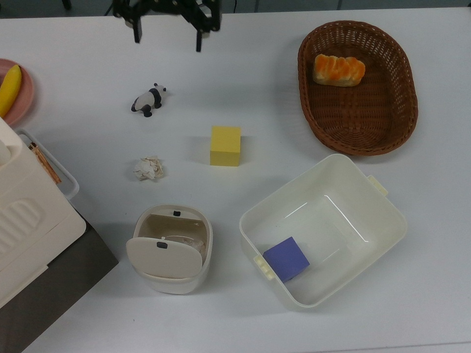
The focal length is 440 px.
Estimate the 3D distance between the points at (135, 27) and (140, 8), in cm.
4.2
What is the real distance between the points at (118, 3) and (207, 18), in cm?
12.4
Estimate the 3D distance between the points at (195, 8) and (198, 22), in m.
0.020
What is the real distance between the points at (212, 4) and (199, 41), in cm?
6.9
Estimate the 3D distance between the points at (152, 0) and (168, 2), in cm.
2.2
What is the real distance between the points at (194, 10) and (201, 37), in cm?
4.4
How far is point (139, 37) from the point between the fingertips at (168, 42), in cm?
4.4
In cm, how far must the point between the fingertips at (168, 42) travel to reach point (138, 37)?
4.6
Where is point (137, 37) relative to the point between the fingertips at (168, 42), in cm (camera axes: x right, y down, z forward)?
-4.4, -0.3, -1.5
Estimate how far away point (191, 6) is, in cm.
61.6
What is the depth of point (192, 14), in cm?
60.0
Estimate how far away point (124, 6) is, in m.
0.619
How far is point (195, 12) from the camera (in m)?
0.607
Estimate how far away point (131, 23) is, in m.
0.633
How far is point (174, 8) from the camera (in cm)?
58.6
